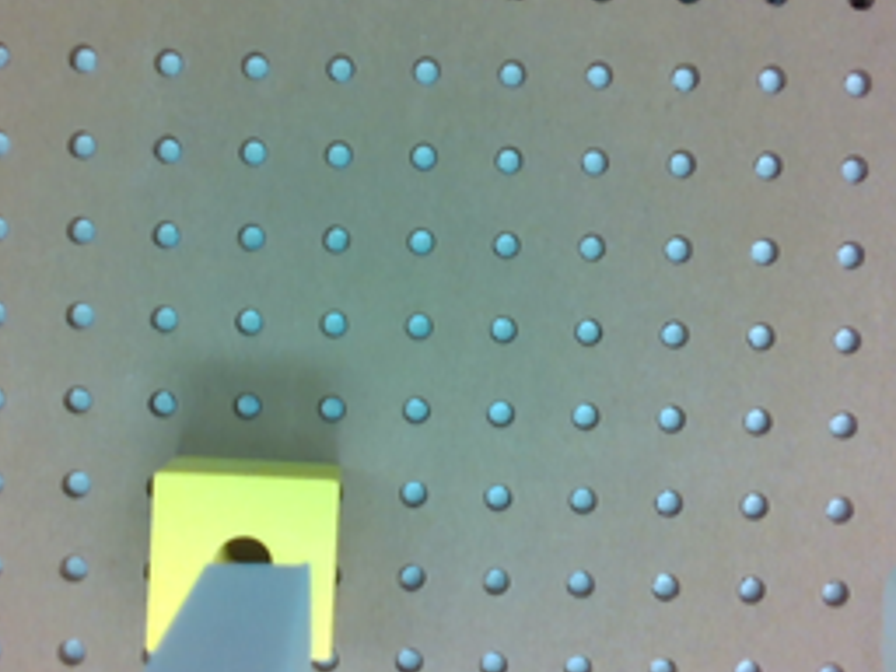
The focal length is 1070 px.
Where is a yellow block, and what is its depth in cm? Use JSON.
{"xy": [218, 509], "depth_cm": 29.4}
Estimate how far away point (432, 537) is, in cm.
32.5
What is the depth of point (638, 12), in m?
0.320
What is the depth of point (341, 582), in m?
0.325
